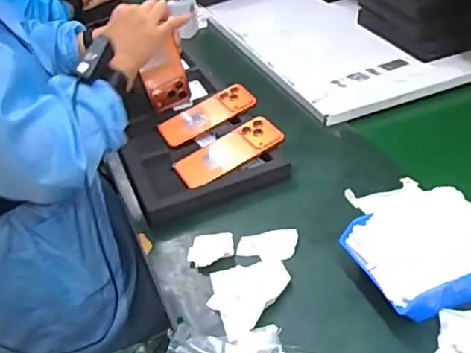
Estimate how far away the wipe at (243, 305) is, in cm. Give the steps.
Edges: (210, 308), (282, 262)
Physical size across the line of sight ≈ 10.4 cm
Size in pixels = √((282 − 210)² + (308 − 262)²) = 85 px
Focal length ≈ 510 px
Depth = focal length × physical size / size in pixels = 510 × 10.4 / 85 = 62.4 cm
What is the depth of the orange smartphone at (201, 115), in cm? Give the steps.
Edges: (163, 138), (250, 92)
Physical size across the line of sight ≈ 17.1 cm
Size in pixels = √((250 − 163)² + (138 − 92)²) = 98 px
Depth = focal length × physical size / size in pixels = 510 × 17.1 / 98 = 89.0 cm
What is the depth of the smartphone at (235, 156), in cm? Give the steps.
Edges: (180, 179), (275, 126)
Physical size across the line of sight ≈ 17.0 cm
Size in pixels = √((275 − 180)² + (179 − 126)²) = 109 px
Depth = focal length × physical size / size in pixels = 510 × 17.0 / 109 = 79.5 cm
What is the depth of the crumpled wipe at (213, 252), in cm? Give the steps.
Edges: (188, 250), (234, 250)
Physical size across the line of sight ≈ 6.2 cm
Size in pixels = 234 − 188 = 46 px
Depth = focal length × physical size / size in pixels = 510 × 6.2 / 46 = 68.7 cm
